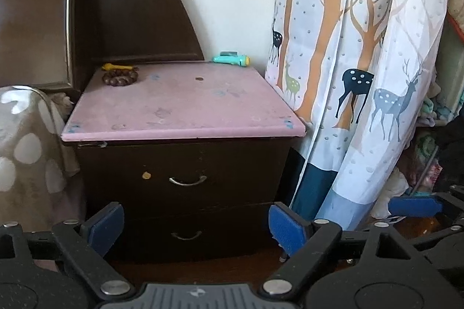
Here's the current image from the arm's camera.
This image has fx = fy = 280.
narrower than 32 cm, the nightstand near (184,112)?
no
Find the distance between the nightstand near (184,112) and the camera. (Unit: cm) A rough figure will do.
approx. 56 cm
